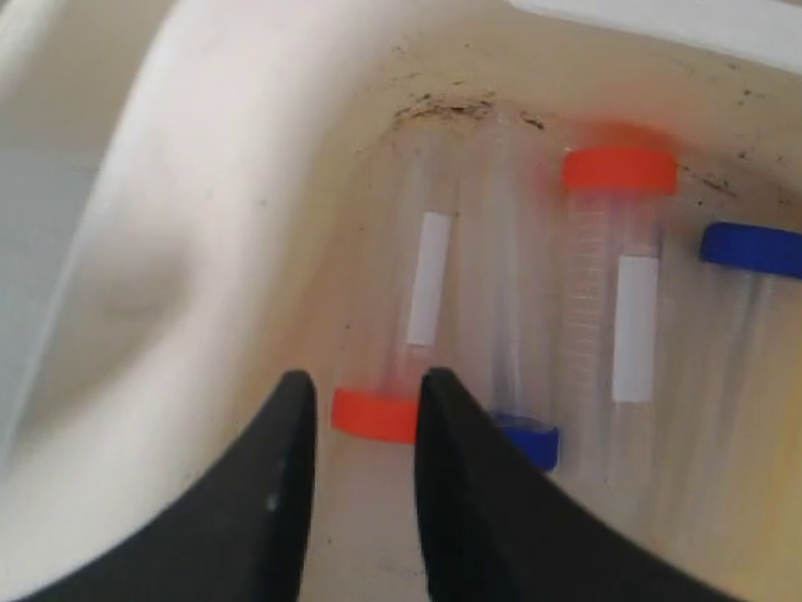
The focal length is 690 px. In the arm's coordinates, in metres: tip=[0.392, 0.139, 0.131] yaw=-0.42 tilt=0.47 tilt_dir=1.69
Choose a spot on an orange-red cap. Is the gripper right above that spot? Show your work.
Orange-red cap: at (598, 168)
Spot straight below the gripper: (450, 343)
Offset right in the picture: about 0.048 m
Offset up in the picture: about 0.060 m
Picture right, in the arm's axes = (cos(yaw), sin(yaw)) = (cos(-0.42), sin(-0.42)) = (0.913, -0.408)
Picture up, in the arm's axes = (-sin(yaw), cos(yaw)) = (0.408, 0.913)
Move = offset right * picture right + offset up * picture up = 0.048 * (0.913, -0.408) + 0.060 * (0.408, 0.913) = (0.068, 0.035) m
Goal = tip + move = (0.392, 0.139) + (0.068, 0.035) = (0.460, 0.174) m
Distance to move = sqrt(0.068^2 + 0.035^2) = 0.076 m
Lined up (within 0.02 m)? 0.076 >= 0.02, so no
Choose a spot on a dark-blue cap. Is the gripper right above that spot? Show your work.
Dark-blue cap: at (738, 245)
Spot straight below the gripper: (450, 343)
Offset right in the picture: about 0.086 m
Offset up in the picture: about 0.035 m
Picture right, in the arm's axes = (cos(yaw), sin(yaw)) = (cos(-0.42), sin(-0.42)) = (0.913, -0.408)
Picture up, in the arm's axes = (-sin(yaw), cos(yaw)) = (0.408, 0.913)
Move = offset right * picture right + offset up * picture up = 0.086 * (0.913, -0.408) + 0.035 * (0.408, 0.913) = (0.093, -0.003) m
Goal = tip + move = (0.392, 0.139) + (0.093, -0.003) = (0.485, 0.136) m
Distance to move = sqrt(0.093^2 + (-0.003)^2) = 0.093 m
Lined up (within 0.02 m)? 0.093 >= 0.02, so no
